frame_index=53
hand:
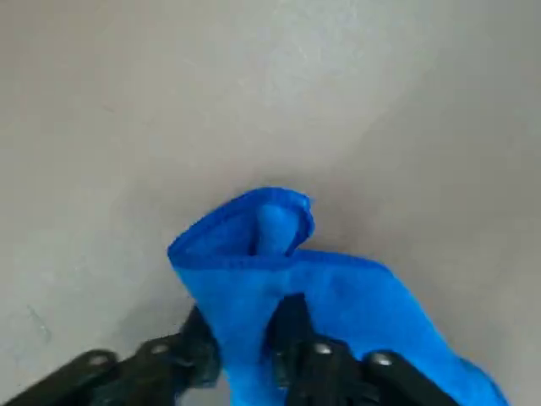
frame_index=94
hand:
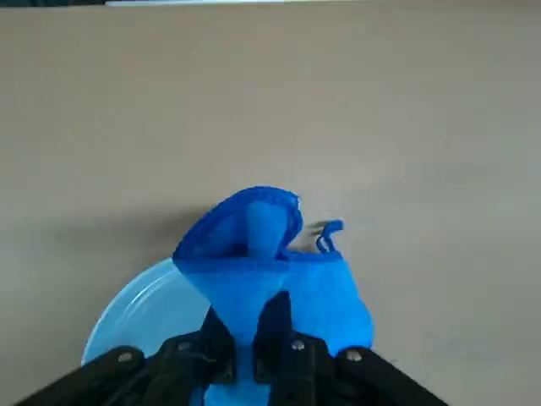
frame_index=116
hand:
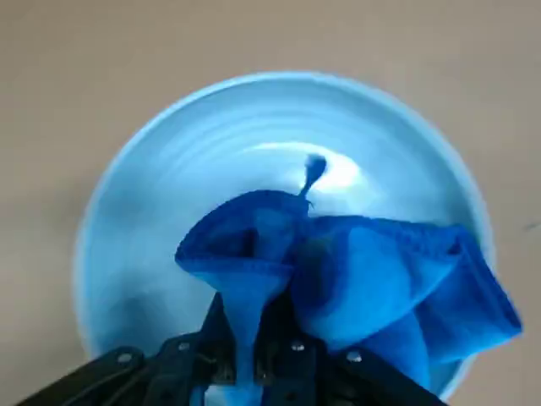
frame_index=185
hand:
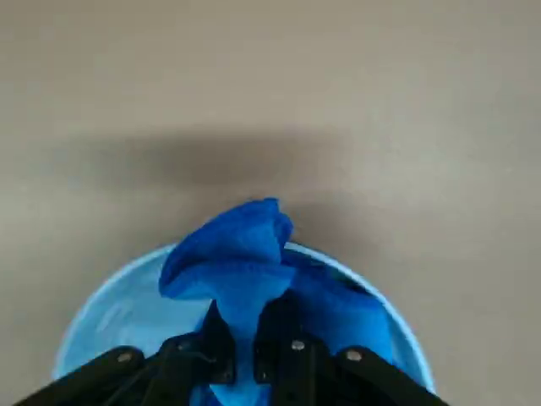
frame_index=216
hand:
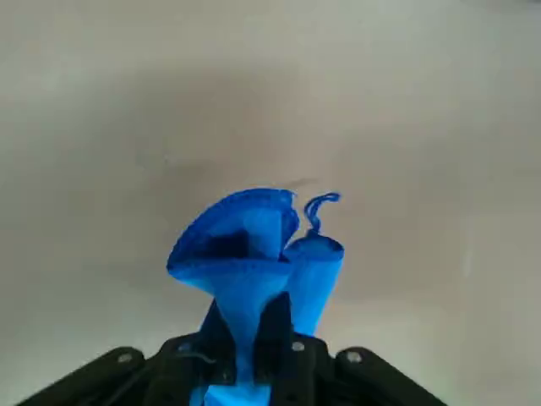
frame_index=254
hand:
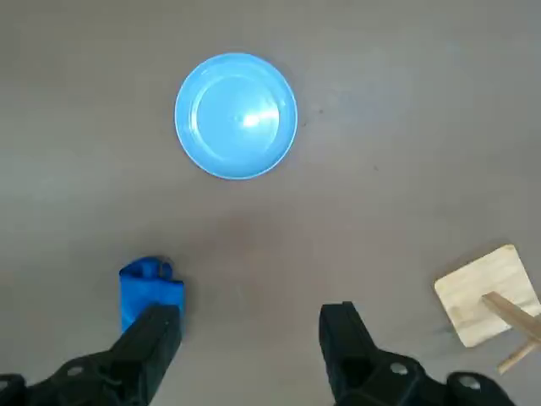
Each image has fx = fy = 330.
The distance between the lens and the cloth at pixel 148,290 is 57 cm.
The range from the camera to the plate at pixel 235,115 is 54 cm.
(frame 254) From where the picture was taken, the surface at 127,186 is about 57 cm away.
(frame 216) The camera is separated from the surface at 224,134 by 27 cm.
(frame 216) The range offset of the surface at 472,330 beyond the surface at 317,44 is 13 cm.
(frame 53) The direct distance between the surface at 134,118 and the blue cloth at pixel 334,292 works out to 13 cm.
